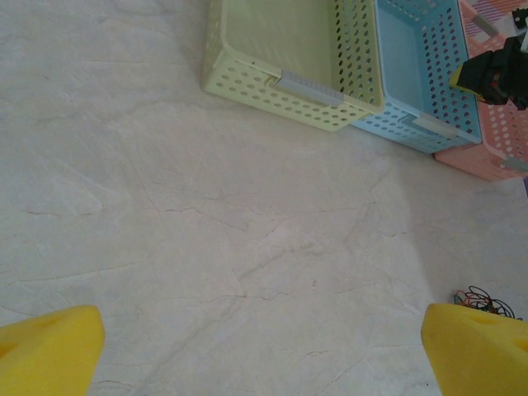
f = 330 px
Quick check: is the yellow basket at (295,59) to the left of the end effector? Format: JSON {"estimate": false}
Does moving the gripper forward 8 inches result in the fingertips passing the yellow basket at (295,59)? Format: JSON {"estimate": false}
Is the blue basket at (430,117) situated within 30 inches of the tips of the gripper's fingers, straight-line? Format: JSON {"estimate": true}
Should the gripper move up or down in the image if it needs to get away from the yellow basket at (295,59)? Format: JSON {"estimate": "down"}
